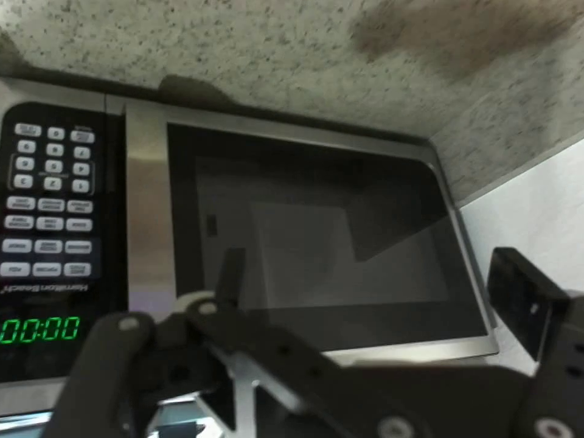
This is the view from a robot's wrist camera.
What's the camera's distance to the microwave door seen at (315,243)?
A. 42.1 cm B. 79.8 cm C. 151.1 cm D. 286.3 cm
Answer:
A. 42.1 cm
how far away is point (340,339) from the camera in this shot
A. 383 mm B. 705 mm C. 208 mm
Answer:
A. 383 mm
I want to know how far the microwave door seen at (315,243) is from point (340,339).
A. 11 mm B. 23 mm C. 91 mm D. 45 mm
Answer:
C. 91 mm
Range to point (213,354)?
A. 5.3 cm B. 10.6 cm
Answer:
B. 10.6 cm
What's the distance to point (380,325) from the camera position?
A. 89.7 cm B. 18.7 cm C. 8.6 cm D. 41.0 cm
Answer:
D. 41.0 cm
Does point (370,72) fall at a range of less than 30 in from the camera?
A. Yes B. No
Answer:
A. Yes
